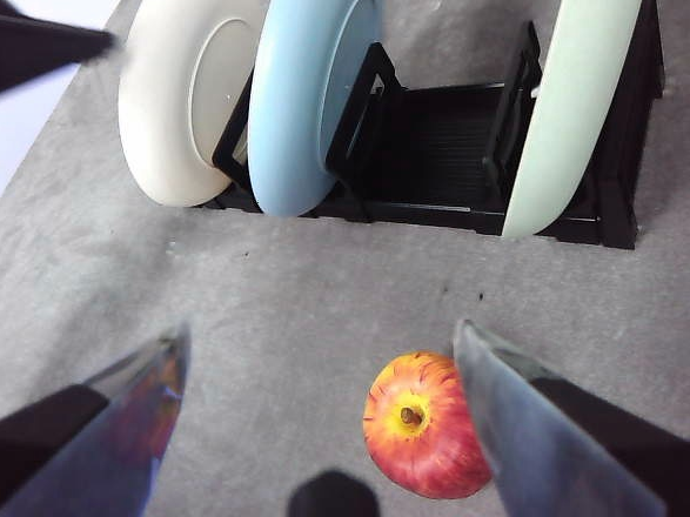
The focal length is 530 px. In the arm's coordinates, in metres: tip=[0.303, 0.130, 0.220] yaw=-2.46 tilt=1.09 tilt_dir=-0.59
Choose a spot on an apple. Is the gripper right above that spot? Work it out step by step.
Apple: at (422, 441)
Where the gripper would land: (512, 490)
Error right in the image ≈ -0.027 m
Error up in the image ≈ 0.013 m
Image right, in the arm's axes = (cos(yaw), sin(yaw)) = (cos(-2.46), sin(-2.46)) = (-0.777, -0.630)
Image up, in the arm's axes = (-sin(yaw), cos(yaw)) = (0.630, -0.777)
Move = error right × image right + error up × image up = -0.027 × (-0.777, -0.630) + 0.013 × (0.630, -0.777) = (0.029, 0.007) m
Goal = tip + move = (0.303, 0.130) + (0.029, 0.007) = (0.332, 0.137) m
Length of the move = √(0.029² + 0.007²) = 0.030 m
Lined up (within 0.02 m)? 0.030 ≥ 0.02, so no
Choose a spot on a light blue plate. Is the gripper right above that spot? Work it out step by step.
Light blue plate: at (322, 24)
Where the gripper would land: (512, 490)
Error right in the image ≈ -0.022 m
Error up in the image ≈ 0.198 m
Image right, in the arm's axes = (cos(yaw), sin(yaw)) = (cos(-2.46), sin(-2.46)) = (-0.777, -0.630)
Image up, in the arm's axes = (-sin(yaw), cos(yaw)) = (0.630, -0.777)
Move = error right × image right + error up × image up = -0.022 × (-0.777, -0.630) + 0.198 × (0.630, -0.777) = (0.142, -0.140) m
Goal = tip + move = (0.303, 0.130) + (0.142, -0.140) = (0.445, -0.010) m
Length of the move = √(0.142² + (-0.140)²) = 0.199 m
Lined up (within 0.02 m)? 0.199 ≥ 0.02, so no
